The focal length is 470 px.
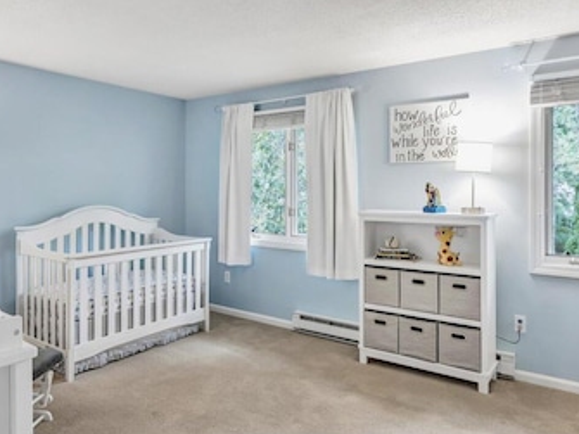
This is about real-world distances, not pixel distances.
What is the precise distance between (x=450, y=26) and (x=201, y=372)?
2754mm

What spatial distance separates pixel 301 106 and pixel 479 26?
1.73 meters

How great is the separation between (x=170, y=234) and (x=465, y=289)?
8.69 ft

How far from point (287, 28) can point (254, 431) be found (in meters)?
2.29

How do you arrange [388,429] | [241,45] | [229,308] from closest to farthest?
[388,429] → [241,45] → [229,308]

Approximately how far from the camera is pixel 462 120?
11.4 feet

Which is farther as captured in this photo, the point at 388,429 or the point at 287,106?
the point at 287,106

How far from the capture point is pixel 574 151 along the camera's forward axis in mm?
3195

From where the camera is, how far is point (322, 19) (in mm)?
2683

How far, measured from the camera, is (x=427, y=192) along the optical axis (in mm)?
3543

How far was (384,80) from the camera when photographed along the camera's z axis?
3806 mm

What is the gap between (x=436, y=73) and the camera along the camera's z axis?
3576 millimetres

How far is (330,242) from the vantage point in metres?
3.99

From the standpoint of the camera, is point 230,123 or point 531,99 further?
point 230,123

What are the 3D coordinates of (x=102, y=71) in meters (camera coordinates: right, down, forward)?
(-1.56, -1.22, 3.76)

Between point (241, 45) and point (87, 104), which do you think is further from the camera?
point (87, 104)

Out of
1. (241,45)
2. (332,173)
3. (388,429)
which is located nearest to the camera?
(388,429)

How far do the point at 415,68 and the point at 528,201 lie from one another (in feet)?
4.17

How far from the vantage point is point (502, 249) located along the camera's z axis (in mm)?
3399

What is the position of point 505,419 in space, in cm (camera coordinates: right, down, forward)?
(118, 111, 279)

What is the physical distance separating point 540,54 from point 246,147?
246 cm

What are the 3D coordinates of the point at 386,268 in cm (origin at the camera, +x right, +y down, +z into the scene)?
(69, 36, 351)

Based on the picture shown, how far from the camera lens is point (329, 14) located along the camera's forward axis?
2.60m
